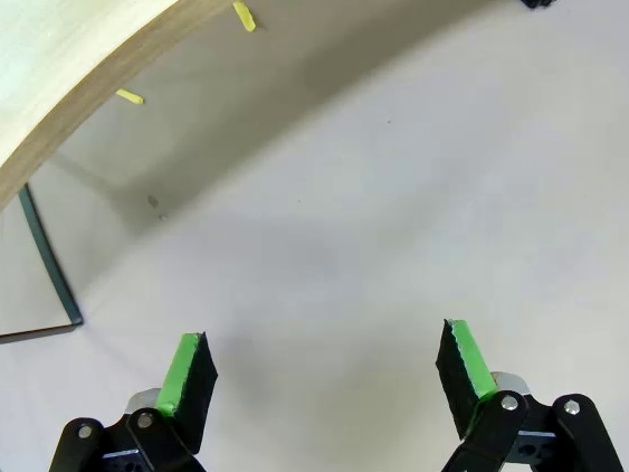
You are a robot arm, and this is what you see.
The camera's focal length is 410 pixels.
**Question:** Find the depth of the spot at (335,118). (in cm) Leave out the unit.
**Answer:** 24.1

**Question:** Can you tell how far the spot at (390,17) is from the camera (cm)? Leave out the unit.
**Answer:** 24.0

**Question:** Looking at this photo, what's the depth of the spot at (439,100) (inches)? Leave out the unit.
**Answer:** 9.2

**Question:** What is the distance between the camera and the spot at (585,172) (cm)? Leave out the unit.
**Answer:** 21.7

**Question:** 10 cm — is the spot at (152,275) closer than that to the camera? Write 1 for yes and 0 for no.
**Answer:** 0

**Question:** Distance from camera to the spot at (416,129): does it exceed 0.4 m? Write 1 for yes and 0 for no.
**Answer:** 0

